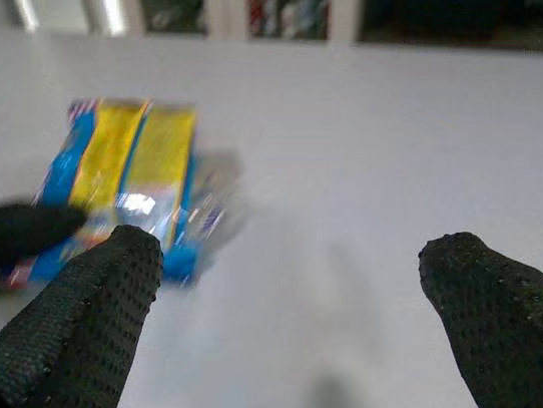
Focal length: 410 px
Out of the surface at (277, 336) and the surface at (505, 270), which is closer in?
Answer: surface at (505, 270)
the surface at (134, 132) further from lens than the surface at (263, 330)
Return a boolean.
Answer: true
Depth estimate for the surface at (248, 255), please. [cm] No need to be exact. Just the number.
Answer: 23
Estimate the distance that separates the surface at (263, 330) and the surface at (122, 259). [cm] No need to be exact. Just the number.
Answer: 12
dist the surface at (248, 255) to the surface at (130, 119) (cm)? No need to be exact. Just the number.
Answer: 12
